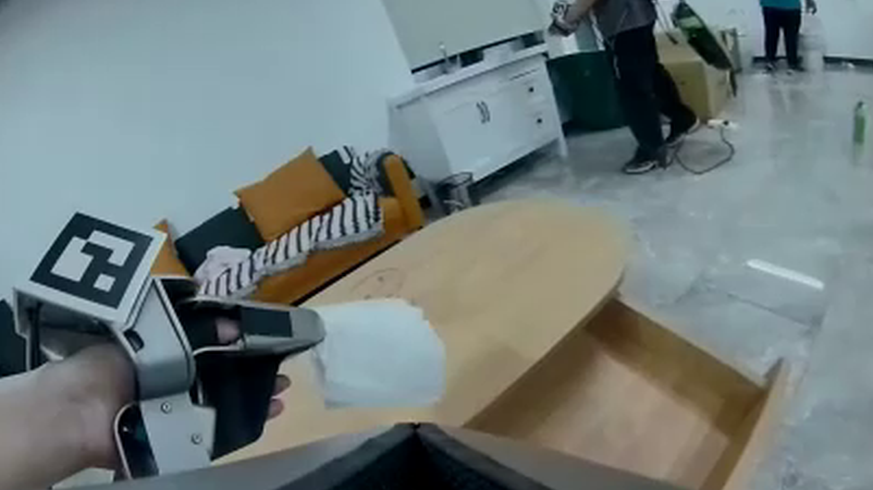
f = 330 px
The packet is approximately 9.9 centimeters in width.
The nearer to the camera, of the drawer and the packet, is the packet.
